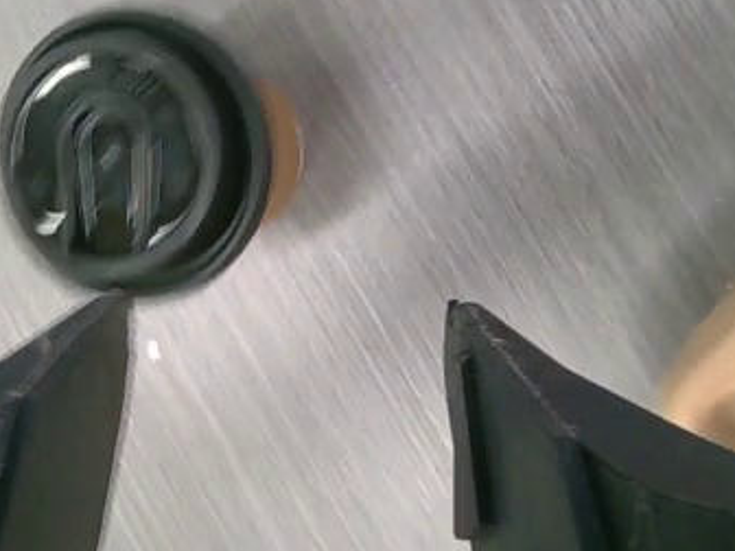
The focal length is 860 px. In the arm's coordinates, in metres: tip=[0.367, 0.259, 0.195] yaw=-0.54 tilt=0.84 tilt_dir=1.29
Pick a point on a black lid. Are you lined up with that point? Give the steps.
Black lid: pixel (132, 125)
Going straight down, the gripper lands at: (423, 234)
Error right in the picture ≈ -0.067 m
Error up in the picture ≈ 0.037 m
Picture right, in the arm's axes = (cos(yaw), sin(yaw)) = (cos(-0.54), sin(-0.54)) = (0.858, -0.514)
Picture up, in the arm's axes = (-sin(yaw), cos(yaw)) = (0.514, 0.858)
Move = error right · picture right + error up · picture up = -0.067 · (0.858, -0.514) + 0.037 · (0.514, 0.858) = (-0.038, 0.066) m
Target = tip + move = (0.367, 0.259) + (-0.038, 0.066) = (0.329, 0.325) m
Distance to move = √((-0.038)² + 0.066²) = 0.076 m
Lined up (within 0.02 m)? 0.076 ≥ 0.02, so no
